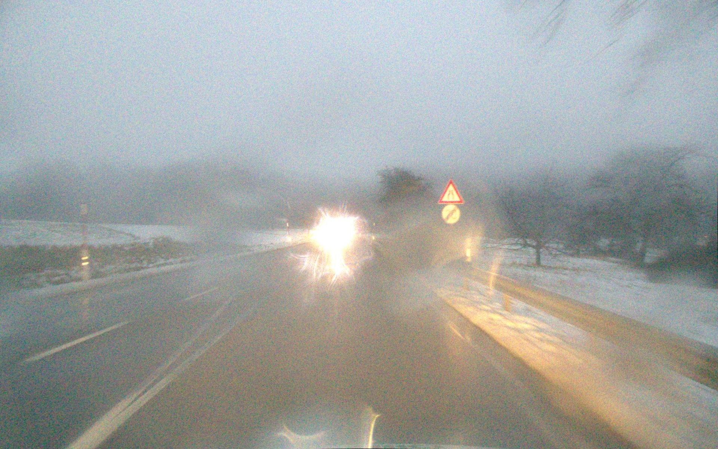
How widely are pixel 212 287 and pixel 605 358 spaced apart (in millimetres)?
10566

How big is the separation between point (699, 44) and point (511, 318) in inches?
183

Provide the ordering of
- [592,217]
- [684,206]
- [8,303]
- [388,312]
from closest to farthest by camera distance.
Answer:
[388,312]
[8,303]
[592,217]
[684,206]

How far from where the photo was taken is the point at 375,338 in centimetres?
821

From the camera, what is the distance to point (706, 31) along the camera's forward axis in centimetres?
611

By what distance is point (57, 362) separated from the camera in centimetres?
707

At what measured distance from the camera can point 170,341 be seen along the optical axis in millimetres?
7920

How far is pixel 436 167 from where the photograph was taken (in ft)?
61.8

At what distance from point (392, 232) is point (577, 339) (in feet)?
36.6

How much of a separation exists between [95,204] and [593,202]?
34185 millimetres

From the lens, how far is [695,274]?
27993 millimetres

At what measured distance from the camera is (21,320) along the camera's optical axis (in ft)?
32.6

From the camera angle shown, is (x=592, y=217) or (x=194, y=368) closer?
(x=194, y=368)

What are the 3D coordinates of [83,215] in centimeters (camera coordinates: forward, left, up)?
(1797, 839, 15)

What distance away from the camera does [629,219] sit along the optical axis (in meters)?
50.0

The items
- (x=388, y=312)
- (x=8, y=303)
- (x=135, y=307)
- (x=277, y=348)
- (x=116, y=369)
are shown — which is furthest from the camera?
(x=8, y=303)

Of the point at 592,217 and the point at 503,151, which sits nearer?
the point at 503,151

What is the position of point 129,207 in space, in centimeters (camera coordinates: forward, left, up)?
(1843, 719, 39)

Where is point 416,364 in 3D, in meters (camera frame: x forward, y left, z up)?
(6.72, -0.57, -1.52)

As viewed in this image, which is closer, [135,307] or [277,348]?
[277,348]

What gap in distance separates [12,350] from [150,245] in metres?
27.0

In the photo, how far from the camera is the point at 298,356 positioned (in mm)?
7160

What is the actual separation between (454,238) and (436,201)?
4.17m
